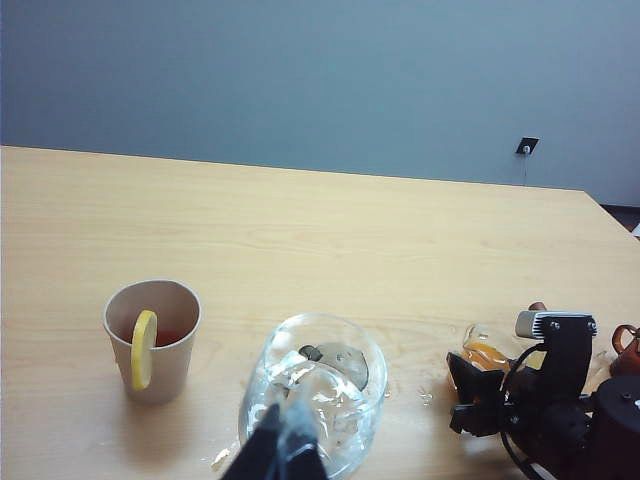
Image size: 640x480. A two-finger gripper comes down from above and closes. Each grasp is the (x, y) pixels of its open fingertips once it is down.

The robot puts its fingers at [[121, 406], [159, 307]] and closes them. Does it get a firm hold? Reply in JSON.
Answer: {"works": true}

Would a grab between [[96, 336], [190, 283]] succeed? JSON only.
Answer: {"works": true}

